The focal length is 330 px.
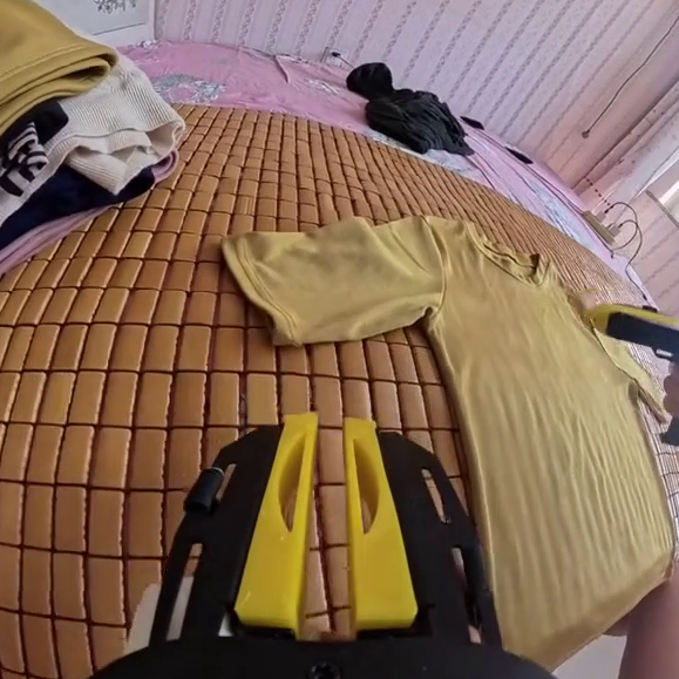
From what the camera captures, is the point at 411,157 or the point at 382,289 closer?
the point at 382,289

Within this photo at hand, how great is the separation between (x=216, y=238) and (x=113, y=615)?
0.927 ft

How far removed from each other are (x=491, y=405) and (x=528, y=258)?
358 millimetres

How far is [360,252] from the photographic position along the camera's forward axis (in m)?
0.311

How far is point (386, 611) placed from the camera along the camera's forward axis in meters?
0.050

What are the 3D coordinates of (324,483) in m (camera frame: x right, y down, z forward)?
(-0.009, 0.084, 0.180)

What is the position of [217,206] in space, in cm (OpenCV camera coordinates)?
(-11.6, -13.3, 30.5)

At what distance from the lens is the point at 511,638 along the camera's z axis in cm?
14.8

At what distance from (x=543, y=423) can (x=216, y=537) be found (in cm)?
31.3

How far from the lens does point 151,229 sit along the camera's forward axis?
0.263 meters

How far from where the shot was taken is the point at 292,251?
29.3 centimetres

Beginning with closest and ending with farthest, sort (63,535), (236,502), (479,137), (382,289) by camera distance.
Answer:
(236,502), (63,535), (382,289), (479,137)

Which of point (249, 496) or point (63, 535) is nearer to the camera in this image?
point (249, 496)

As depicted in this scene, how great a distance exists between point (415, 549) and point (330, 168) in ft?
1.539

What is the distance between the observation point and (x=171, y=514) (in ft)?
0.468

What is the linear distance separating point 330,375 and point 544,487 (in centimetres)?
20.9

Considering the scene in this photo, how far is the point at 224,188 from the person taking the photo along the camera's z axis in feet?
1.079

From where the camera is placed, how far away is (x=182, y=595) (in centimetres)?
5.2

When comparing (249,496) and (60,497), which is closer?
(249,496)

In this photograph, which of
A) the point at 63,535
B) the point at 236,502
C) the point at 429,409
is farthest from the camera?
the point at 429,409

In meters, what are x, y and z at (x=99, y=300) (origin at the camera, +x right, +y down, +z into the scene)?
(-0.172, -0.037, 0.205)

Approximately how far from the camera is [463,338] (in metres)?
0.300

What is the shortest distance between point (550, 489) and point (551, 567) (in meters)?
0.069
